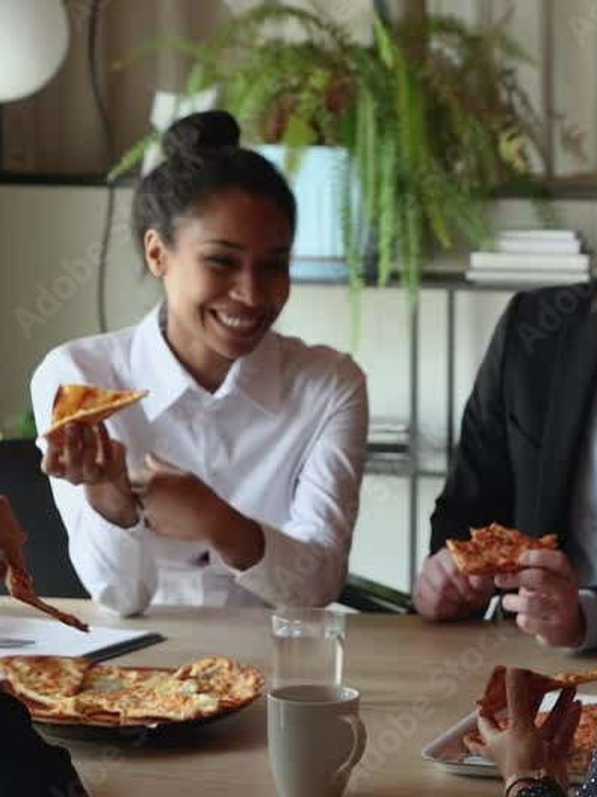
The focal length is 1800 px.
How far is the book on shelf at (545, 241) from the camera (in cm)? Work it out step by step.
Edges: (495, 242), (582, 242)
Actual size: about 22.8 cm
Apparent size = 582 - 495 = 87 px
Distance from the camera = focal length * actual size / apparent size = 1800 * 22.8 / 87 = 471.7 cm
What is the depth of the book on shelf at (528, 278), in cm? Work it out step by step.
Edges: (466, 277), (589, 280)
Actual size: about 31.9 cm
Apparent size = sqrt((589 - 466)^2 + (280 - 277)^2) = 123 px
Distance from the camera = focal length * actual size / apparent size = 1800 * 31.9 / 123 = 466.8 cm
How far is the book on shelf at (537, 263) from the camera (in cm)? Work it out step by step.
Edges: (469, 260), (590, 264)
Actual size: about 31.6 cm
Apparent size = sqrt((590 - 469)^2 + (264 - 260)^2) = 121 px
Distance from the camera = focal length * actual size / apparent size = 1800 * 31.6 / 121 = 470.1 cm
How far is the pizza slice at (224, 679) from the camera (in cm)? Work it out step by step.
Edges: (186, 664), (253, 699)
Actual size: about 8.9 cm
Apparent size = sqrt((253 - 186)^2 + (699 - 664)^2) = 76 px
Distance from the camera = focal length * actual size / apparent size = 1800 * 8.9 / 76 = 210.8 cm
